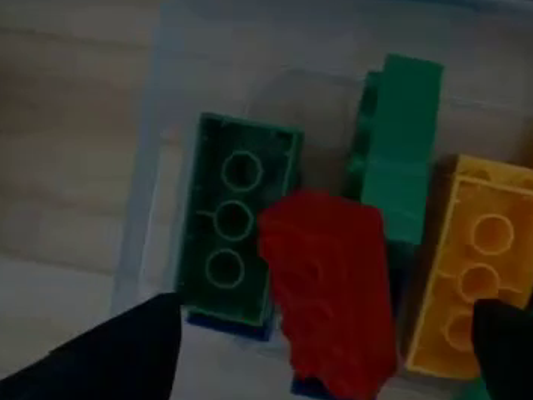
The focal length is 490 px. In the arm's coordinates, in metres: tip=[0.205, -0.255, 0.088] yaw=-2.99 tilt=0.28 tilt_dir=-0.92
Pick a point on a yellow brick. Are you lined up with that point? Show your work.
Yellow brick: at (497, 224)
Where the gripper would land: (336, 289)
Gap right in the picture ≈ 0.050 m
Gap up in the picture ≈ 0.015 m
Picture right, in the arm's axes = (cos(yaw), sin(yaw)) = (cos(-2.99), sin(-2.99)) = (-0.989, -0.151)
Picture up, in the arm's axes = (-sin(yaw), cos(yaw)) = (0.151, -0.989)
Move = gap right × picture right + gap up × picture up = 0.050 × (-0.989, -0.151) + 0.015 × (0.151, -0.989) = (-0.047, -0.022) m
Goal = tip + move = (0.205, -0.255) + (-0.047, -0.022) = (0.158, -0.277) m
Length of the move = √((-0.047)² + (-0.022)²) = 0.052 m
Lined up (within 0.02 m)? 0.052 ≥ 0.02, so no
